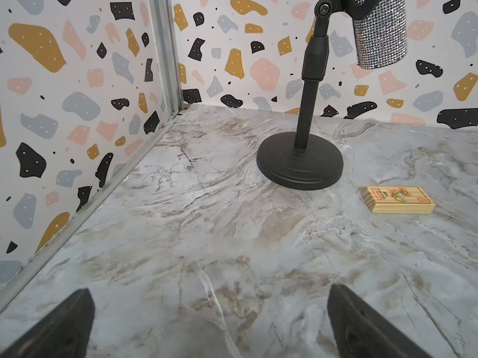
Q: For someone looking through this camera's viewfinder, is the glittery silver cylinder at column 380, row 31 on their right or left?
A: right
Q: Where should a robot be, left or right of the small wooden block at column 387, row 199, to push it away from the side edge of the picture it's nearest?
A: right
